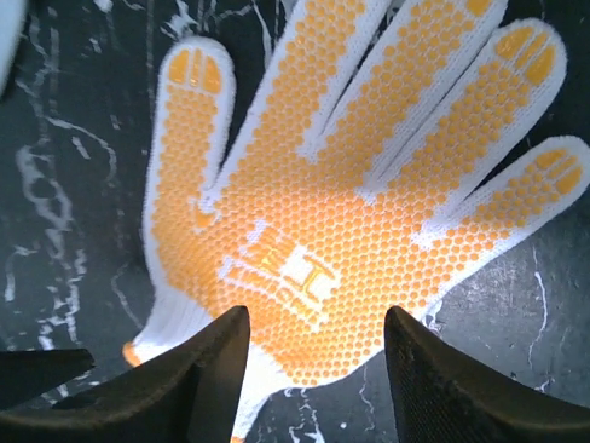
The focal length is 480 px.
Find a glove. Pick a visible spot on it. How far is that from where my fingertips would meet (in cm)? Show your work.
Where the fingertips would meet: at (316, 317), depth ≈ 14.9 cm
Glove: at (341, 212), depth ≈ 19.1 cm
Ahead = object depth − fingertip depth = 19.1 − 14.9 = 4.2 cm
Right of the fingertips ≈ 0.9 cm
Down from the fingertips ≈ -3.6 cm
Total distance = √(ahead² + right² + down²) = √(4.2² + 0.9² + (-3.6)²) = 5.6 cm
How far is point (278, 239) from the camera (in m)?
0.202
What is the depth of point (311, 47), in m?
0.168
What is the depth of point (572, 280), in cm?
18.1
